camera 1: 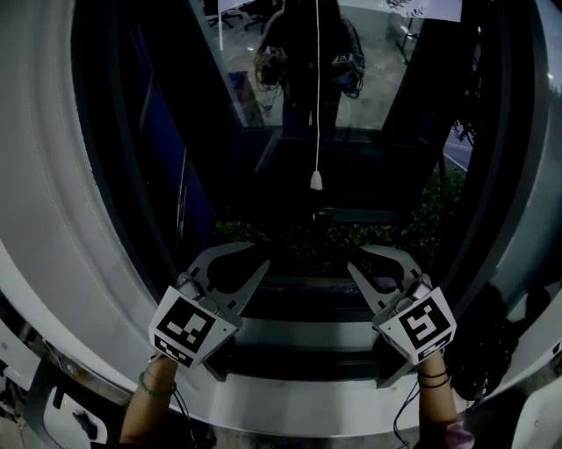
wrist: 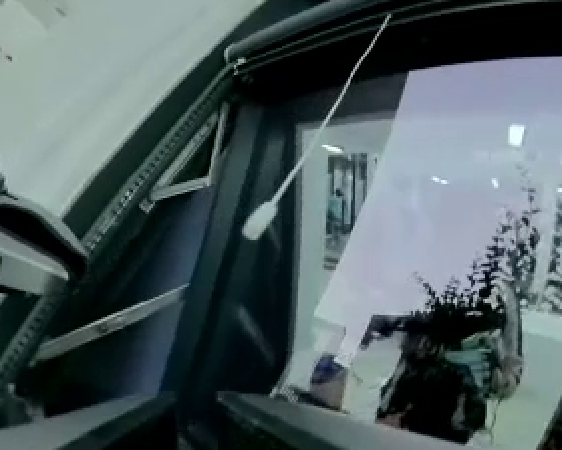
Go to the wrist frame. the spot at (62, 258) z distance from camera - 18.3cm
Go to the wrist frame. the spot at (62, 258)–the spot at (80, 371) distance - 38.8cm
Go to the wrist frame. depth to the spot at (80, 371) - 41.9cm
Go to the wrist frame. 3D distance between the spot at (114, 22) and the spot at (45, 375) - 67.2cm
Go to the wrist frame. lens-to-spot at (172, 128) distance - 51.9cm
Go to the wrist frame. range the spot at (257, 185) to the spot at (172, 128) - 22.5cm
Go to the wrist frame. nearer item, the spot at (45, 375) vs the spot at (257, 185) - the spot at (45, 375)
